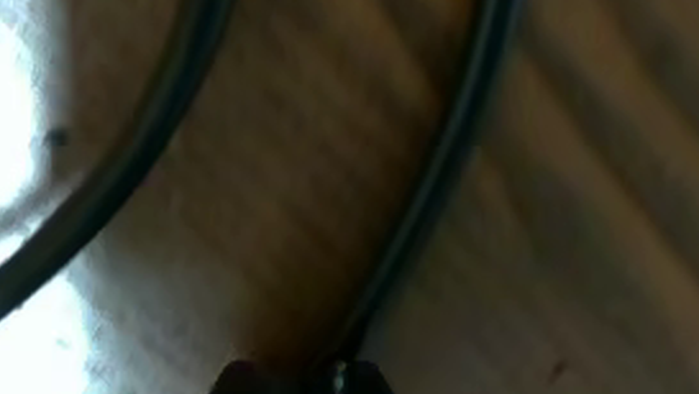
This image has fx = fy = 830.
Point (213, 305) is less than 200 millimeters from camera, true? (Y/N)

Y

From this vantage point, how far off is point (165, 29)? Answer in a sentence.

Point (165, 29) sits 82 millimeters from the camera.

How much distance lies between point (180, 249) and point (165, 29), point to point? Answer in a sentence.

Going straight from point (180, 249) to point (165, 29) covers 25 millimeters.

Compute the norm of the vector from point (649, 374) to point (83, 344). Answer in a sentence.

The Euclidean distance from point (649, 374) to point (83, 344) measures 69 millimeters.

